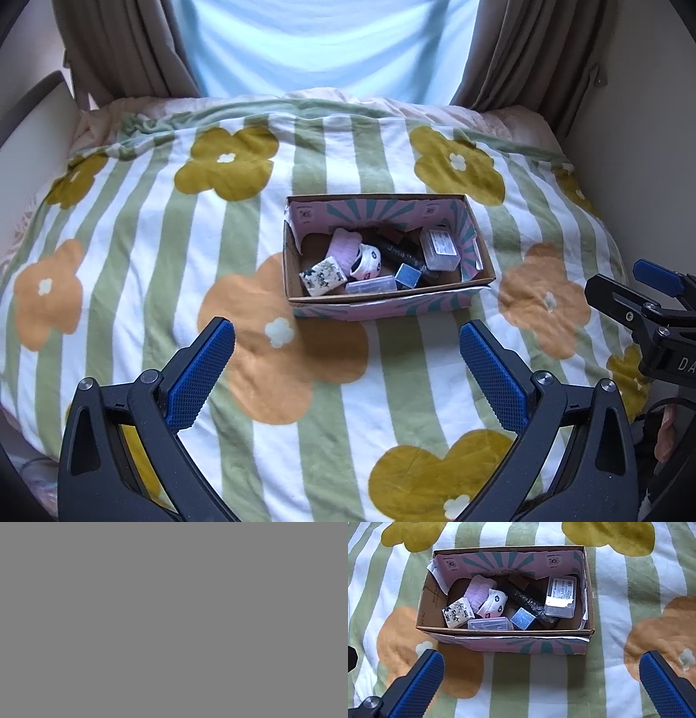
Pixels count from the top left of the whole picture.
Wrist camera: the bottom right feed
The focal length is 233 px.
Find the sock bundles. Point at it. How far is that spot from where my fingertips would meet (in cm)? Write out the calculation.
Where the fingertips would meet: at (541, 650), depth ≈ 12.9 cm
Sock bundles: at (488, 598), depth ≈ 45.7 cm
Forward = object depth - fingertip depth = 45.7 - 12.9 = 32.8 cm
Right of the fingertips ≈ -10.3 cm
Down from the fingertips ≈ -1.2 cm
Total distance = √(forward² + right² + down²) = √(32.8² + (-10.3)² + (-1.2)²) = 34.4 cm
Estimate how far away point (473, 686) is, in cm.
40.7
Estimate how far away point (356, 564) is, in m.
0.543
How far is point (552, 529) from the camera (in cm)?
55.7
